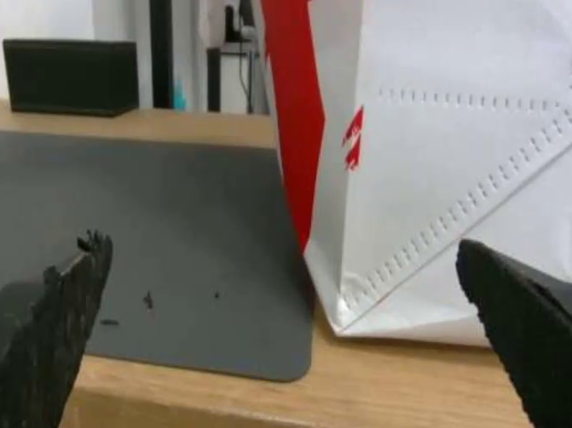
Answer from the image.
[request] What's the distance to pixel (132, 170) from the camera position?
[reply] That's 543 millimeters.
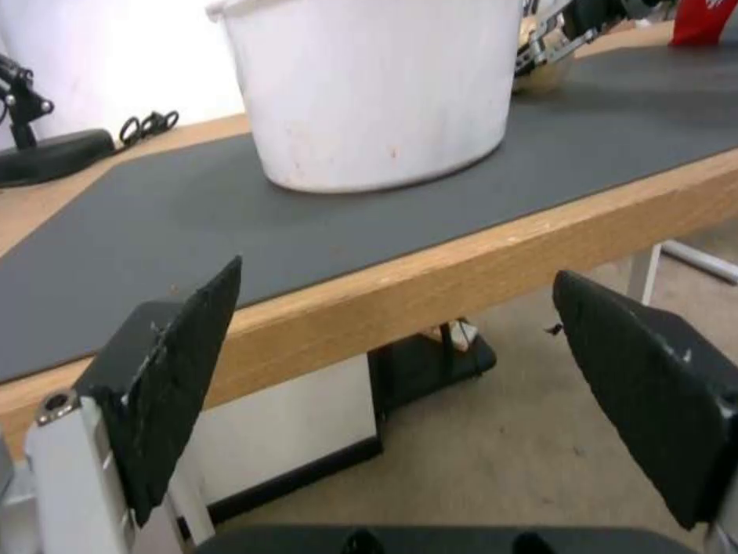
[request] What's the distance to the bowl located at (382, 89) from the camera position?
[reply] That's 219 millimeters.
